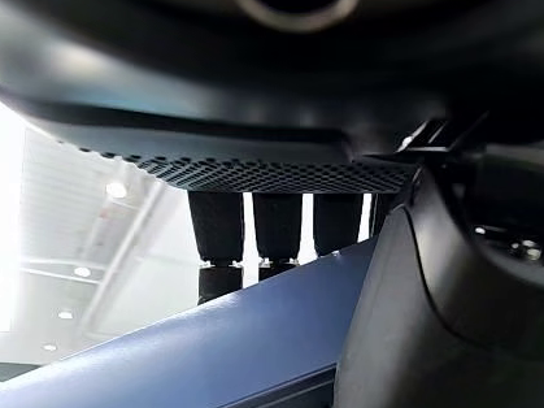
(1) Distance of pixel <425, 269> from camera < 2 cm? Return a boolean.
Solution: false
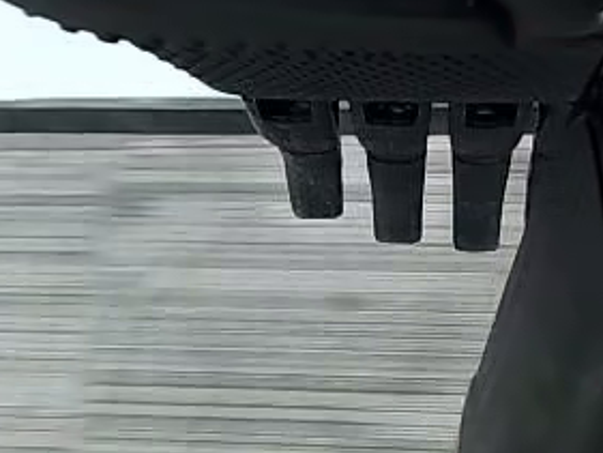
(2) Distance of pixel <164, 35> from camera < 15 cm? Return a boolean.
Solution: true
